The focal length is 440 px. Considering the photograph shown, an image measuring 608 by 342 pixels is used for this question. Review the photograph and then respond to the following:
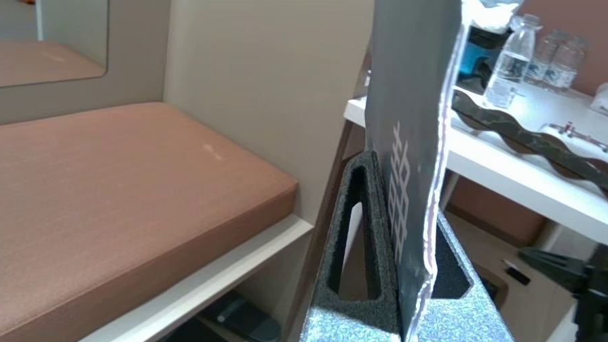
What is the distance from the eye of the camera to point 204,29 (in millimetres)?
979

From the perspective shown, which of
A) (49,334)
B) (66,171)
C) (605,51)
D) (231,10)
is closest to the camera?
(49,334)

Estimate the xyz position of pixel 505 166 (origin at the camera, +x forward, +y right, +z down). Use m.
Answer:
(0.716, 0.339, -0.008)

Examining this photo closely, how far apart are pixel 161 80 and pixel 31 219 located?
0.533 m

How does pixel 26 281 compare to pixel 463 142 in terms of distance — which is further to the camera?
pixel 463 142

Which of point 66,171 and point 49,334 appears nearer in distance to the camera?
point 49,334

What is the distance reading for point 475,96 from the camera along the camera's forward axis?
1.004 meters

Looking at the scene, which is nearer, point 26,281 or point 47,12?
point 26,281

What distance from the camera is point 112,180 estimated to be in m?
0.764

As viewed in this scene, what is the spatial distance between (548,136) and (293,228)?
1.713 feet

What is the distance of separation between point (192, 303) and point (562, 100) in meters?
1.101

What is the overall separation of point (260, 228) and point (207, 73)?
0.376 m

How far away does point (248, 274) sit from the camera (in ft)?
2.624

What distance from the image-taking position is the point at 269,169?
0.941 meters

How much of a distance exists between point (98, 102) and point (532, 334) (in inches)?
56.98

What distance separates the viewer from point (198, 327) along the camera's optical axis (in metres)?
1.034

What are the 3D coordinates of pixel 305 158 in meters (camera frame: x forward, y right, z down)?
(0.922, 0.004, -0.026)

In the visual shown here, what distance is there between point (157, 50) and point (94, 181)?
413 mm

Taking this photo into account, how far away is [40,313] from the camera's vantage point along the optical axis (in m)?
0.520

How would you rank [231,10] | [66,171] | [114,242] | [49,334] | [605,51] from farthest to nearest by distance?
[605,51]
[231,10]
[66,171]
[114,242]
[49,334]

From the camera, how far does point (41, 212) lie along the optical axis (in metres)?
0.654

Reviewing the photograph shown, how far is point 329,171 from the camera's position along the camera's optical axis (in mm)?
897

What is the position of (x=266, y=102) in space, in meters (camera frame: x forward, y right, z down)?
(0.938, -0.076, -0.142)
